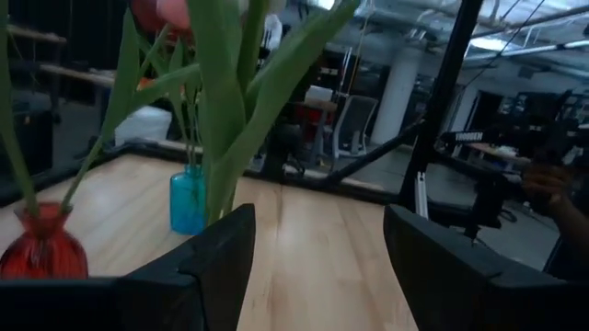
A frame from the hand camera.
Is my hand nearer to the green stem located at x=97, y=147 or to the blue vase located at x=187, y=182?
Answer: the green stem
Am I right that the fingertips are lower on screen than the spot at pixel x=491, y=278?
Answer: no
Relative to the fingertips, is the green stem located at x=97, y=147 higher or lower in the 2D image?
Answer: higher
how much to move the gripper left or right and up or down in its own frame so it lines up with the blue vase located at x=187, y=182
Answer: left 173 mm; down 115 mm
